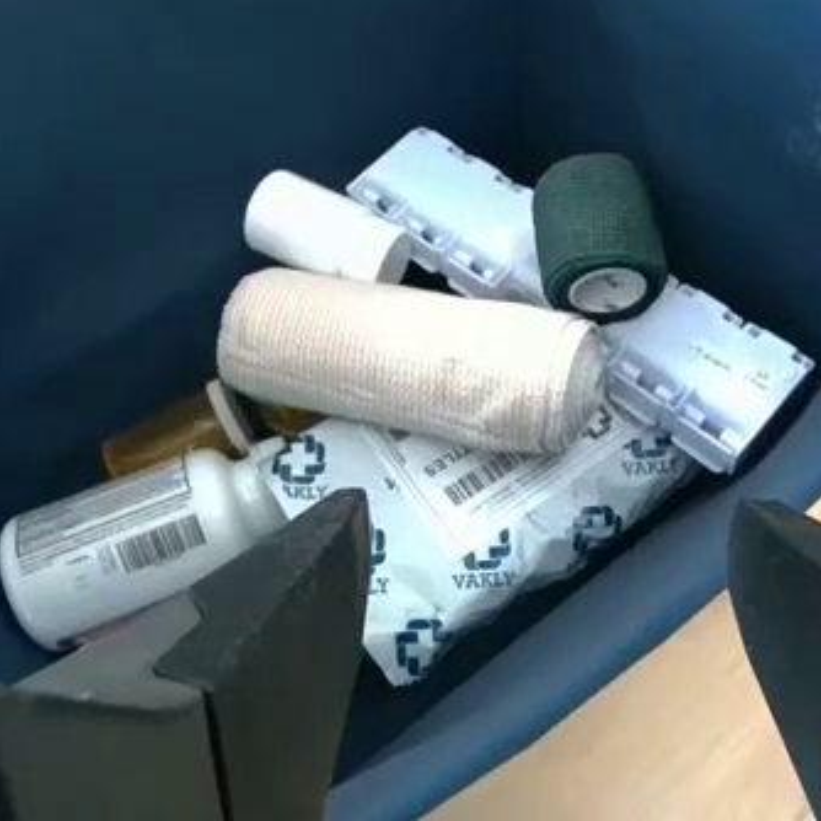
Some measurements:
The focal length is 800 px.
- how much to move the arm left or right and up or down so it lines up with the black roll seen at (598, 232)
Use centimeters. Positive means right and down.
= [3.6, -0.6]
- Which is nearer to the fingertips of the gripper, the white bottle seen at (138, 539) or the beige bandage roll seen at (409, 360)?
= beige bandage roll
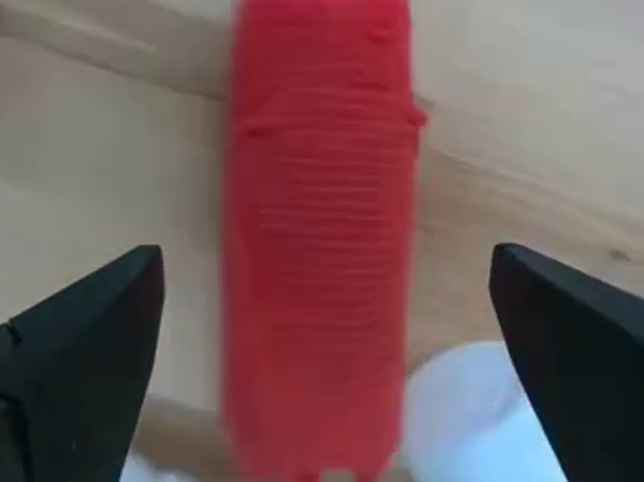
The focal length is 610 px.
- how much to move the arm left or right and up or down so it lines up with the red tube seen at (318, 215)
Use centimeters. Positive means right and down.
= [-0.4, -0.4]
